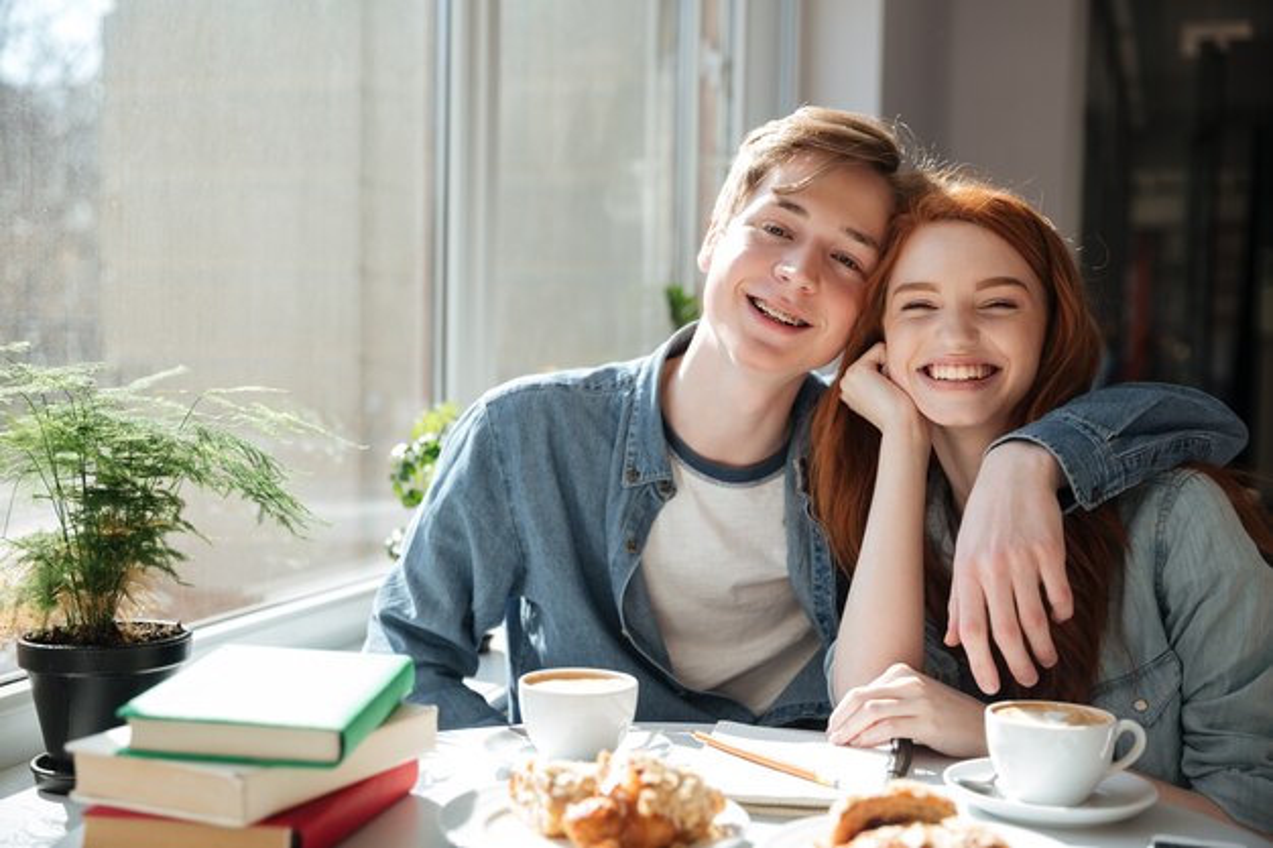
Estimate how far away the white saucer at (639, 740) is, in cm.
126.5
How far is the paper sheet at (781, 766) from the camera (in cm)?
116.6
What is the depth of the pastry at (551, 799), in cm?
95.5
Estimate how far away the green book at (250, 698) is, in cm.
93.8
